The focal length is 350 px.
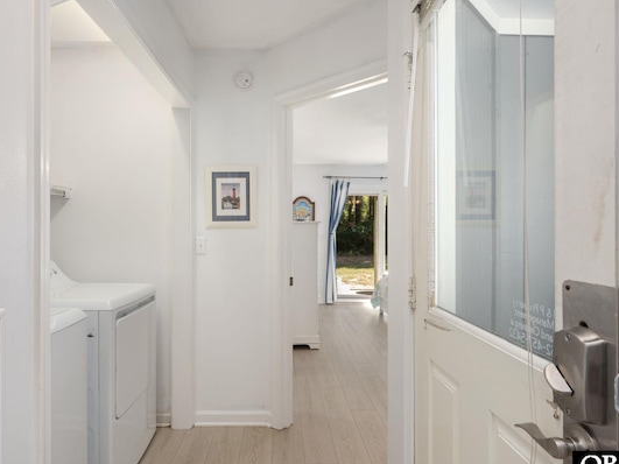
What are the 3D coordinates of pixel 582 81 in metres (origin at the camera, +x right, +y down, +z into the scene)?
(0.37, -0.21, 0.51)

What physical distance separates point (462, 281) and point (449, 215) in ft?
0.69

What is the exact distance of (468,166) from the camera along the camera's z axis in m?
1.02

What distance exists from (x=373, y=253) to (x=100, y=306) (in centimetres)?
624

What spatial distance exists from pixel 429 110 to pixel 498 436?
95 cm

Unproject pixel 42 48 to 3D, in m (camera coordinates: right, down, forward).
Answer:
(-0.71, -0.49, 0.88)

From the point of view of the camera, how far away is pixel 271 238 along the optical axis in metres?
2.50

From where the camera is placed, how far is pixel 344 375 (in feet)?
11.0

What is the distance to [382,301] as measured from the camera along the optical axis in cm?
559

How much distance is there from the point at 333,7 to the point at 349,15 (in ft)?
0.33

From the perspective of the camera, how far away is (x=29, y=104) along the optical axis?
84cm

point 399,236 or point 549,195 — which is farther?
point 399,236

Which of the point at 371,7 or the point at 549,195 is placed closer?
the point at 549,195

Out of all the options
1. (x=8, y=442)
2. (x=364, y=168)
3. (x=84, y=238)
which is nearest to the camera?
(x=8, y=442)

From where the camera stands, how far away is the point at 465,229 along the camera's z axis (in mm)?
1038

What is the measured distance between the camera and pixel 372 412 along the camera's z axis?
2.66m

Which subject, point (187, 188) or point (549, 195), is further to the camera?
point (187, 188)

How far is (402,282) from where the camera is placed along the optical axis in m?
1.39

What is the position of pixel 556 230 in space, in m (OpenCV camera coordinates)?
(0.38, 0.00, 0.57)

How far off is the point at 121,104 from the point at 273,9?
1.21m

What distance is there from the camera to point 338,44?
2110mm

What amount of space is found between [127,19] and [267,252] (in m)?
1.59

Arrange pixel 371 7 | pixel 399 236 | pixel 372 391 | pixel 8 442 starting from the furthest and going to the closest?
pixel 372 391, pixel 371 7, pixel 399 236, pixel 8 442
